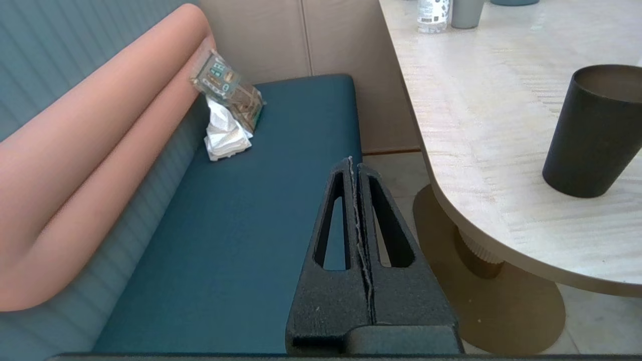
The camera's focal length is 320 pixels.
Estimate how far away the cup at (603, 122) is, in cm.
30.4
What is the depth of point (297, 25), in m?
1.33
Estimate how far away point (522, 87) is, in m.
0.52
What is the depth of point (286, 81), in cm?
140.0
